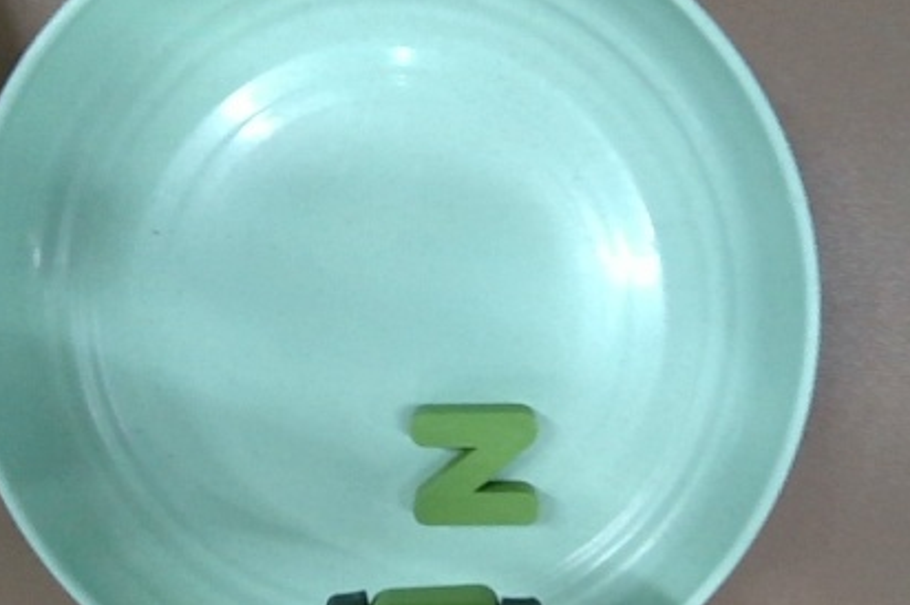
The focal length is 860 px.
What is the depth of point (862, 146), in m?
0.212
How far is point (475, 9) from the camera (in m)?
0.202
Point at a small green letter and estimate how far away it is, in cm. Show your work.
Position in the image: (493, 436)
Opposite edges: (474, 405), (474, 524)
Apparent span = 524 - 405 = 119 px
Real span ≈ 3.0 cm
Depth = focal length × real span / apparent span = 860 × 3.0 / 119 = 21.7 cm
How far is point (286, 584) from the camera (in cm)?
22.0
